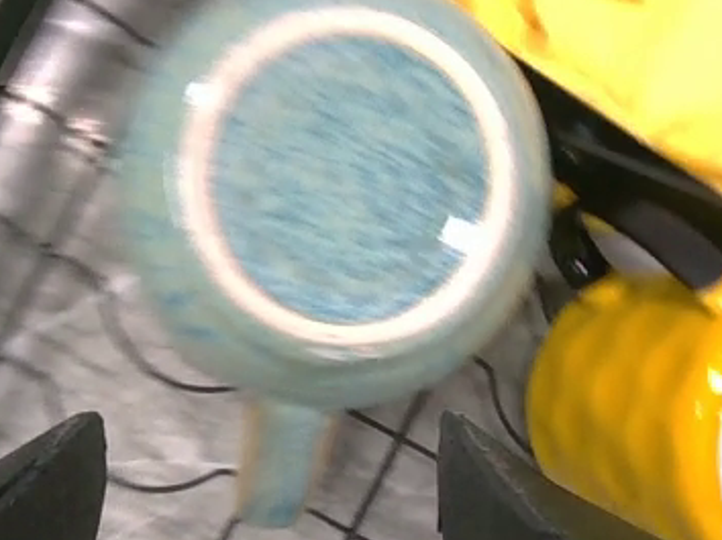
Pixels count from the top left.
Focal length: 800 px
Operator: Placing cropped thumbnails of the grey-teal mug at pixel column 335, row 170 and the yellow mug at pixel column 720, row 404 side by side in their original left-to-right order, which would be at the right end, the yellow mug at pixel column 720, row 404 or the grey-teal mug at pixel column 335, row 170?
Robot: The yellow mug
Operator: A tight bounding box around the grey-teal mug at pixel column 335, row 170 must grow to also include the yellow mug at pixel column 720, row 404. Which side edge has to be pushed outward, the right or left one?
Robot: Right
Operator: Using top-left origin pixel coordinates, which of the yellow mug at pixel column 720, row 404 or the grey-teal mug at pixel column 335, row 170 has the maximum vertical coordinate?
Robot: The yellow mug
